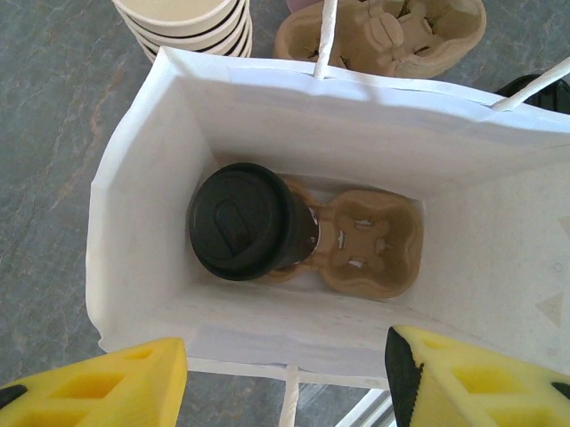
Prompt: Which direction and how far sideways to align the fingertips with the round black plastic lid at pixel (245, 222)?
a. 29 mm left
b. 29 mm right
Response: a. 29 mm left

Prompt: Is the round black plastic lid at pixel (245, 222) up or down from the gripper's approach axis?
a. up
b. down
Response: b. down

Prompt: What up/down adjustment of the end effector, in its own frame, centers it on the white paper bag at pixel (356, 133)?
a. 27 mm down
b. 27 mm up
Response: b. 27 mm up

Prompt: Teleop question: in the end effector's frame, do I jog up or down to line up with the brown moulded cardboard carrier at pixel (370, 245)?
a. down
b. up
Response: a. down

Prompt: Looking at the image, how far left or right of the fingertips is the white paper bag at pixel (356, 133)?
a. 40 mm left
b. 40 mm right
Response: b. 40 mm right

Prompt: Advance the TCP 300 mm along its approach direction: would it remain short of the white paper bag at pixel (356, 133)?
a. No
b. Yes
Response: a. No

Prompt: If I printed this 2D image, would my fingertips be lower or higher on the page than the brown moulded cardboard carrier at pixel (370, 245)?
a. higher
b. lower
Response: b. lower

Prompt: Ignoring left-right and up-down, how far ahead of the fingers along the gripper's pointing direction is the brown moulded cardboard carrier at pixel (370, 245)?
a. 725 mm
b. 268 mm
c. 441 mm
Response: b. 268 mm

